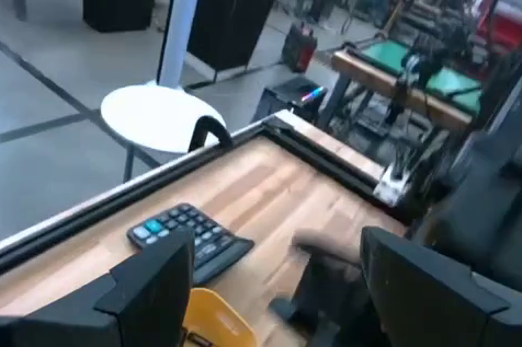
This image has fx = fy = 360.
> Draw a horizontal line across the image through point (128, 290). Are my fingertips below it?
No.
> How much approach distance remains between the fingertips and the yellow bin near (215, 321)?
Approx. 235mm.
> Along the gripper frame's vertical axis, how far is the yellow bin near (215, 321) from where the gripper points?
It's 236mm down in the gripper's frame.
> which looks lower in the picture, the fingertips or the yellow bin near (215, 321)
The yellow bin near (215, 321) is lower in the picture.
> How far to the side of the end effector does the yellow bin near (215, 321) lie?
That's 52mm to the left.
